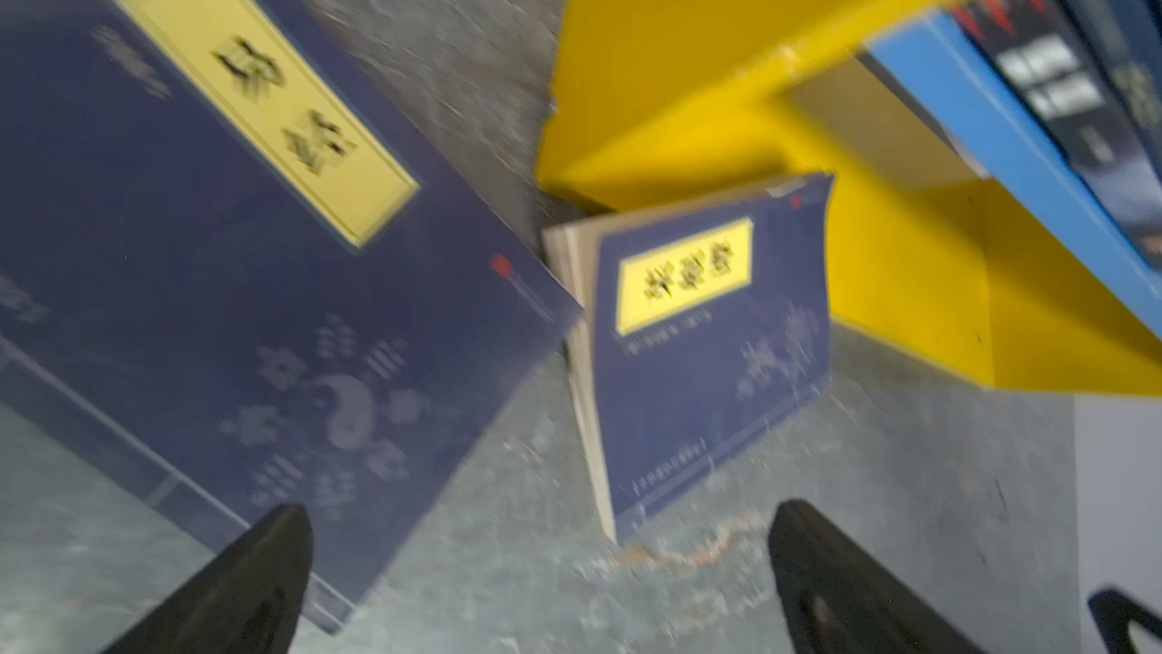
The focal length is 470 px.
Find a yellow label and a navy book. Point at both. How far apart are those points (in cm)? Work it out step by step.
Yellow label: pixel (188, 3), depth: about 14.4 cm
Navy book: pixel (170, 231), depth: about 13.7 cm
Gap in the image plane: about 6.6 cm
Depth gap = 14.4 - 13.7 = 0.7 cm
Distance = sqrt(gap in the image plane^2 + depth gap^2) = sqrt(6.6^2 + 0.7^2) = 6.6 cm
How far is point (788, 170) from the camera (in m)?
0.305
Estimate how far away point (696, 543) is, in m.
0.240
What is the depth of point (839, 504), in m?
0.307
